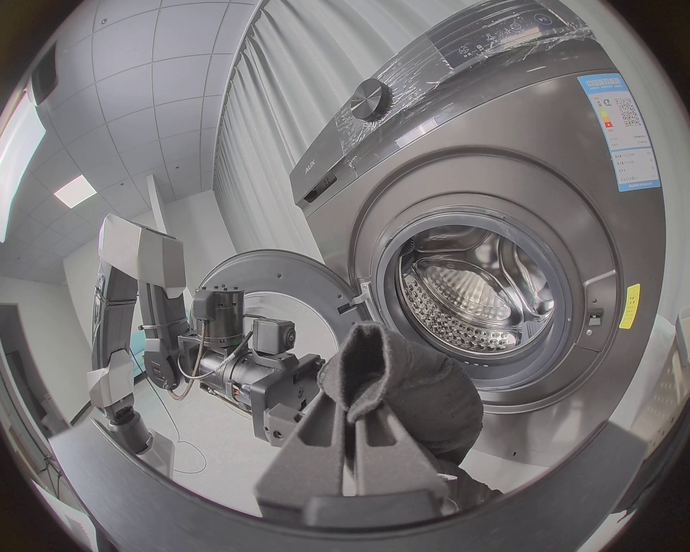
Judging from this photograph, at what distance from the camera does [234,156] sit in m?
1.948

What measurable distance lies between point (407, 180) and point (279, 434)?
300 mm

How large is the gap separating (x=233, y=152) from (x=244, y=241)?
1456mm

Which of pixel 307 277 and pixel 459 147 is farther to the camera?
pixel 307 277

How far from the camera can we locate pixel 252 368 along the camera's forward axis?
15.5 cm

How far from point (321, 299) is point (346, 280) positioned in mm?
83

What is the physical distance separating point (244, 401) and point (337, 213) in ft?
1.082

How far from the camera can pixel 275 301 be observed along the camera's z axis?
0.372m

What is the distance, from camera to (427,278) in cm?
60.0

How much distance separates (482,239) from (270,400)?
0.537 metres

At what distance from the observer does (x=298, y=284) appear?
1.212 ft

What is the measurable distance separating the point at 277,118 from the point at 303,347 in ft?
5.009

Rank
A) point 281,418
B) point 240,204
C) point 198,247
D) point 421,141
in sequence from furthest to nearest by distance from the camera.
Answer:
point 198,247 → point 240,204 → point 421,141 → point 281,418

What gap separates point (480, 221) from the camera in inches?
7.21

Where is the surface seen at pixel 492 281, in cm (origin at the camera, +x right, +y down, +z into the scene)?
(40.6, 1.9, 43.9)

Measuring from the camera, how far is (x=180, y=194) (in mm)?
3027

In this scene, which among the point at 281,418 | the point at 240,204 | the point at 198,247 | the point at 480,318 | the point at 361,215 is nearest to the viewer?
the point at 281,418

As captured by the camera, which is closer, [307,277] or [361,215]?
[361,215]

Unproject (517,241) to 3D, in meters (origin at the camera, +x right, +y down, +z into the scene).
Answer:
(0.189, -0.037, 0.160)

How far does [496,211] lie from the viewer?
0.548 ft

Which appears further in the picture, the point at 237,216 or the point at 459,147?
the point at 237,216

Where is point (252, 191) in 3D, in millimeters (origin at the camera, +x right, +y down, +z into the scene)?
(-1053, -951, 1876)

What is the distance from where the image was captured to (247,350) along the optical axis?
0.174 m
